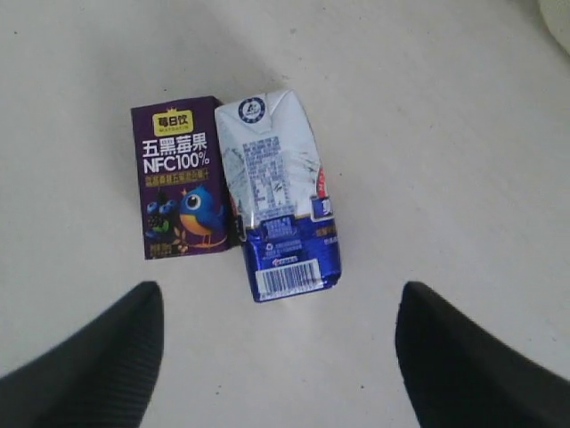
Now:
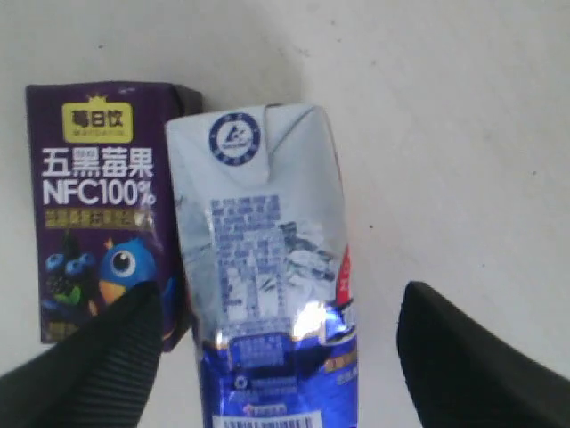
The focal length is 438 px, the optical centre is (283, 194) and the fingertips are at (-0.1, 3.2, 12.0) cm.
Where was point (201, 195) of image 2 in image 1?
[237, 142]
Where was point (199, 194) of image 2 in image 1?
[236, 142]
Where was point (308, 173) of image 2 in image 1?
[292, 123]
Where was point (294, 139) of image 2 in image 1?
[282, 106]
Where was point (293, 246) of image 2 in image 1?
[289, 163]
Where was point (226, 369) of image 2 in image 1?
[260, 240]
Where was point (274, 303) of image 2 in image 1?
[283, 197]
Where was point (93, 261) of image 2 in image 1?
[175, 204]
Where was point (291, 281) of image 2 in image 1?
[291, 183]
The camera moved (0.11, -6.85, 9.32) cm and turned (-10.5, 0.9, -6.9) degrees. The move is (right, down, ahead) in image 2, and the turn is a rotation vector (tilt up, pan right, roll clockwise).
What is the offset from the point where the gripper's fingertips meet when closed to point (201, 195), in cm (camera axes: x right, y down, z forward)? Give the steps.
Match in image 1: (237, 142)
Lens distortion: small
Corrected for the turn = (237, 142) rotated by (10.5, -0.9, 6.9) degrees = (240, 52)
Parallax in y = 52 − 195 = -143 px
Pixels from centre = 52 − 194 = -142 px
Depth = (focal length × move down − pixels from centre × move ahead) / parallax = (438 × (-6.85) − (-142) × 9.32) / (-143) = (-3000.3 − (-1323.44)) / (-143) = -1676.86 / (-143) = 11.7 cm
Right of the camera = (x − centre x) × depth / focal length = (201 − 283) × 11.7 / 438 = -2.2 cm
Down from the camera = (y − centre y) × depth / focal length = (195 − 194) × 11.7 / 438 = 0.0 cm
Offset = (right, down, depth) − fingertips = (-2.2, 0.0, 11.7) − (-0.1, 3.2, 12.0) = (-2.1, -3.2, -0.3) cm
Is that point where the fingertips would close? no
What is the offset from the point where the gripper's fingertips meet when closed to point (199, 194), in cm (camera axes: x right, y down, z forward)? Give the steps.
Match in image 1: (236, 142)
Lens distortion: small
Corrected for the turn = (236, 142) rotated by (10.5, -0.9, 6.9) degrees = (239, 52)
Parallax in y = 52 − 194 = -142 px
Pixels from centre = 52 − 194 = -142 px
Depth = (focal length × move down − pixels from centre × move ahead) / parallax = (438 × (-6.85) − (-142) × 9.32) / (-142) = (-3000.3 − (-1323.44)) / (-142) = -1676.86 / (-142) = 11.8 cm
Right of the camera = (x − centre x) × depth / focal length = (199 − 283) × 11.8 / 438 = -2.3 cm
Down from the camera = (y − centre y) × depth / focal length = (194 − 194) × 11.8 / 438 = 0.0 cm
Offset = (right, down, depth) − fingertips = (-2.3, 0.0, 11.8) − (-0.1, 3.2, 12.0) = (-2.2, -3.2, -0.2) cm
Is that point where the fingertips would close? no
